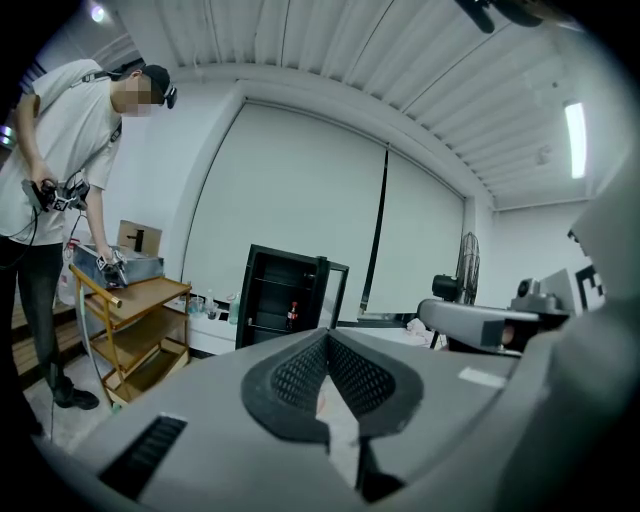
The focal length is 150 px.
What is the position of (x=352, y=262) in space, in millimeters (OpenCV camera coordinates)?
(301, 75, 1458)

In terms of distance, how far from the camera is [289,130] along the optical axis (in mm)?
1320

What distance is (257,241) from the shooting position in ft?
4.147

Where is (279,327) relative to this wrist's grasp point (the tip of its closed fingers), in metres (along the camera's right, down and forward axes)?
(-0.311, 0.471, 0.895)

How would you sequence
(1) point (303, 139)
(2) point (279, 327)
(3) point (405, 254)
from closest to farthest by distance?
(2) point (279, 327) → (1) point (303, 139) → (3) point (405, 254)

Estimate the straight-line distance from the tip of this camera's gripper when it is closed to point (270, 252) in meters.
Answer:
0.677

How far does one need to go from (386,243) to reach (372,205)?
1.420 ft

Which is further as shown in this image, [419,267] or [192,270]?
[419,267]

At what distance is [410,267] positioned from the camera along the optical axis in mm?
1631

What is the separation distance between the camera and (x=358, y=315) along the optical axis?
150.0 cm

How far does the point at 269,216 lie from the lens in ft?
4.222

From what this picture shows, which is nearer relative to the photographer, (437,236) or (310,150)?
(310,150)

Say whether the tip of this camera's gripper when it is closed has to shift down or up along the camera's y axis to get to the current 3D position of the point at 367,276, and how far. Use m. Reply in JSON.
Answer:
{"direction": "down", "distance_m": 0.169}

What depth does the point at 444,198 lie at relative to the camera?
1859 mm

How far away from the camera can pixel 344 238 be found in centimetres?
143.9

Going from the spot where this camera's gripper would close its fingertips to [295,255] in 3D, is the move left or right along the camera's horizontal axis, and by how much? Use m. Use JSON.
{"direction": "left", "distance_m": 0.141}

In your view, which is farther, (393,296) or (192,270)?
(393,296)

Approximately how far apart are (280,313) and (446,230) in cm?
242.1

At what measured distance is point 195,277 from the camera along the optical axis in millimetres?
1128

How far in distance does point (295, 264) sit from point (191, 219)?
1.125 meters

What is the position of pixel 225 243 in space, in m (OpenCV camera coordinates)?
(-0.846, -0.100, 1.198)

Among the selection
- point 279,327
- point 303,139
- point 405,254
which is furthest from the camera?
point 405,254

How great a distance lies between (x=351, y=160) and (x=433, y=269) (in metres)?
1.720

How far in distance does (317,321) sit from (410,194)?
1826 millimetres

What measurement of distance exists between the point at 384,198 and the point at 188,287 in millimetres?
1967

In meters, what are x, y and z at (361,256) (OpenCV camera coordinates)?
(0.398, 0.017, 1.482)

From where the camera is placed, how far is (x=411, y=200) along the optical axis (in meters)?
1.658
